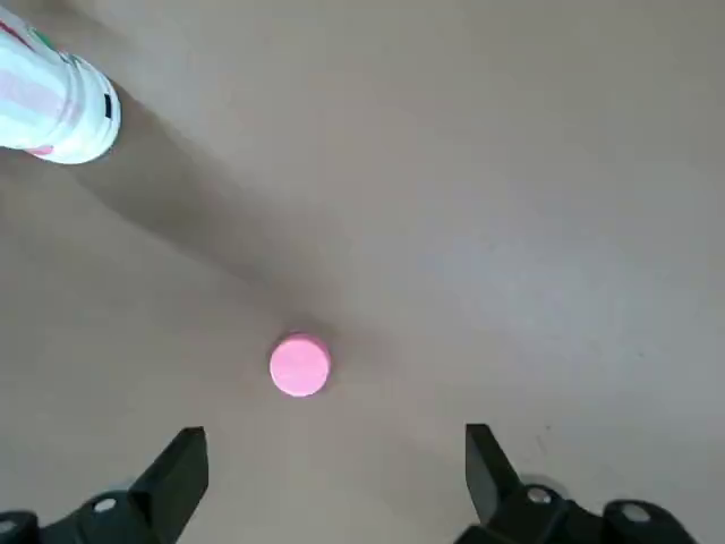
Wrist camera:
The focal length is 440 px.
the pink cap at x=300, y=366 side-to-side offset: left by 3 cm
